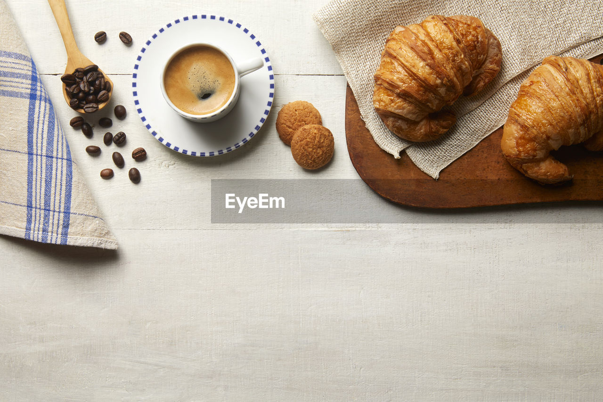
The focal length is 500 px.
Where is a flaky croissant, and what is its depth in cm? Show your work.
Position in the image: (433, 73)
Opposite edges: (383, 121), (482, 23)
Apparent size = sqrt((482 - 383)^2 + (121 - 23)^2) = 139 px
Actual size: about 13.5 cm
Depth = focal length * actual size / apparent size = 500 * 13.5 / 139 = 48.6 cm
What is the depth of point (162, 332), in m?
0.56
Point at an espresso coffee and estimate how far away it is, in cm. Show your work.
Position in the image: (199, 80)
Opposite edges: (166, 92), (232, 68)
Apparent size = sqrt((232 - 166)^2 + (92 - 68)^2) = 70 px
Actual size: about 7.1 cm
Depth = focal length * actual size / apparent size = 500 * 7.1 / 70 = 50.7 cm
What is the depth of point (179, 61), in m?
0.49
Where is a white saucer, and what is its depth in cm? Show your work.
Position in the image: (197, 131)
Opposite edges: (170, 22), (233, 149)
Apparent size = sqrt((233 - 170)^2 + (149 - 22)^2) = 142 px
Actual size: about 14.8 cm
Depth = focal length * actual size / apparent size = 500 * 14.8 / 142 = 52.1 cm
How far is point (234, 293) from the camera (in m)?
0.56
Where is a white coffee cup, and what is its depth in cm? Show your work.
Position in the image: (236, 90)
Opposite edges: (167, 102), (263, 61)
Apparent size = sqrt((263 - 167)^2 + (102 - 61)^2) = 104 px
Actual size: about 10.1 cm
Depth = focal length * actual size / apparent size = 500 * 10.1 / 104 = 48.6 cm
